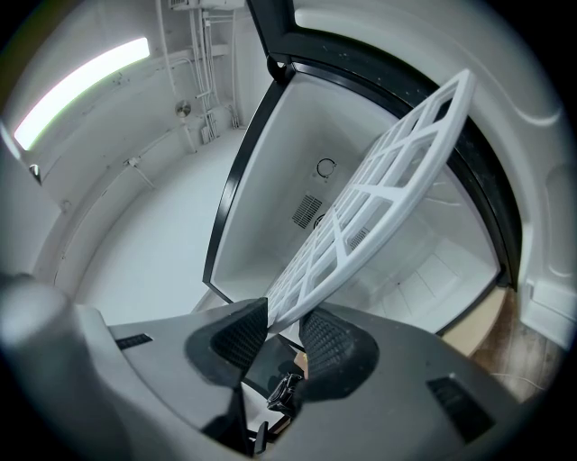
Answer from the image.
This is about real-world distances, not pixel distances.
How far does the point at 205,169 sit from the point at 174,288?
around 1424 millimeters

ok so the point at 205,169 and the point at 194,212, which one is further away from the camera in this shot
the point at 205,169

Tell me the distance from the viewpoint to the point at 362,138.
around 151 millimeters

